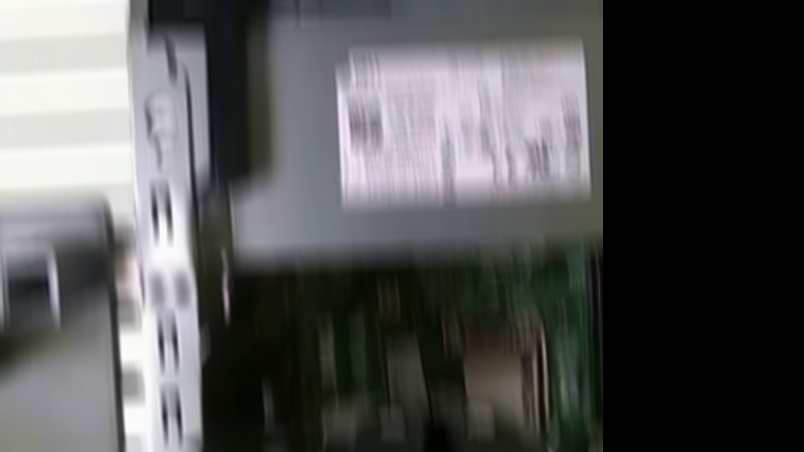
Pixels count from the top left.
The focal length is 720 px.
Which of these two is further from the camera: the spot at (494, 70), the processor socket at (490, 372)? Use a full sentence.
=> Of the spot at (494, 70) and the processor socket at (490, 372), the more remote from the camera is the processor socket at (490, 372).
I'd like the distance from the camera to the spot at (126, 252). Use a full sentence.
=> The range from the camera to the spot at (126, 252) is 39.4 centimetres.
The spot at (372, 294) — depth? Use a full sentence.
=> The camera depth at the spot at (372, 294) is 37.2 centimetres.
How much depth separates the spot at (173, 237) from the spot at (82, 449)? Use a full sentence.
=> The distance from the camera to the spot at (82, 449) exceeds that to the spot at (173, 237) by 19.0 centimetres.
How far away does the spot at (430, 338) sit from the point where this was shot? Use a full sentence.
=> The camera depth at the spot at (430, 338) is 37.1 centimetres.
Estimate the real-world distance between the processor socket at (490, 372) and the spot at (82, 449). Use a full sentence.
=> Between the processor socket at (490, 372) and the spot at (82, 449), the distance is 21.9 centimetres.
